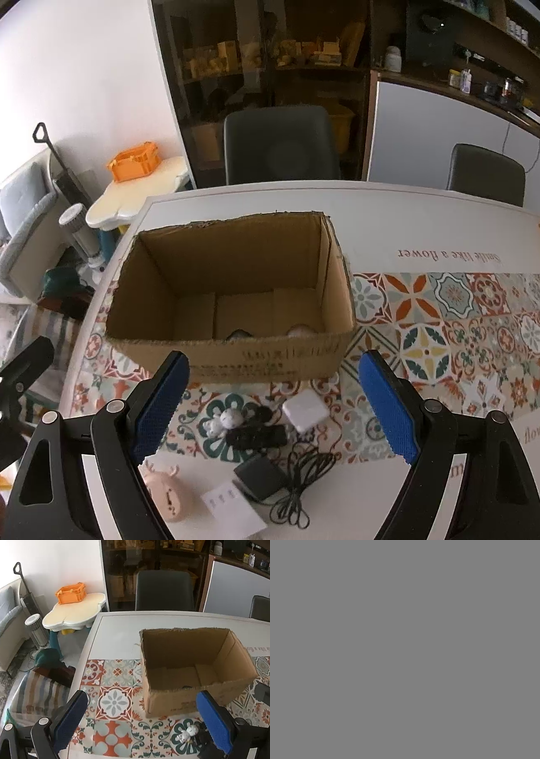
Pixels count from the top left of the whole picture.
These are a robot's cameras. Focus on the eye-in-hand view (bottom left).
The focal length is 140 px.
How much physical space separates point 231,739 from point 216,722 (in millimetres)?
18

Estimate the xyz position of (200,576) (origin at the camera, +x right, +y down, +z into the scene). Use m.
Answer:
(0.558, -0.643, 1.034)

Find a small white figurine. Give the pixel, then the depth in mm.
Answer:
[186,733], 261 mm

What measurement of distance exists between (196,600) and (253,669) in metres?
1.150

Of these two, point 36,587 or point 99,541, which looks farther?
point 36,587

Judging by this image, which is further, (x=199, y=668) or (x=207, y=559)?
(x=207, y=559)

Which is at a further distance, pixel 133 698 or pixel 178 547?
pixel 178 547

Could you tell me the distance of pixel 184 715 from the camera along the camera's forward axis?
1.016 feet

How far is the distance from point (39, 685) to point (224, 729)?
1.472 feet

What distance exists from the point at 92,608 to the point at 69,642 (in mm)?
629

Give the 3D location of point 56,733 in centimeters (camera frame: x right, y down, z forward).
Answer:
(-4.5, 4.7, 6.2)

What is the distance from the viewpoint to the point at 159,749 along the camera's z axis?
0.257 metres

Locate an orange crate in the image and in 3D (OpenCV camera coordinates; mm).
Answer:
(71, 593), at (-631, -550, 1244)

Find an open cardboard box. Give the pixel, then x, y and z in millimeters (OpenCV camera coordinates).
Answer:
(192, 661), at (164, 34, 384)

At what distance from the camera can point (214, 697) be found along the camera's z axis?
0.243 m

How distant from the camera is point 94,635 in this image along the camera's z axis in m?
0.542

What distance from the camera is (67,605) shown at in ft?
4.255

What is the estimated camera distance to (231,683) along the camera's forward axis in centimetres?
20.7

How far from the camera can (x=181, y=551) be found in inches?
37.30

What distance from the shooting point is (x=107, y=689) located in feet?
1.236
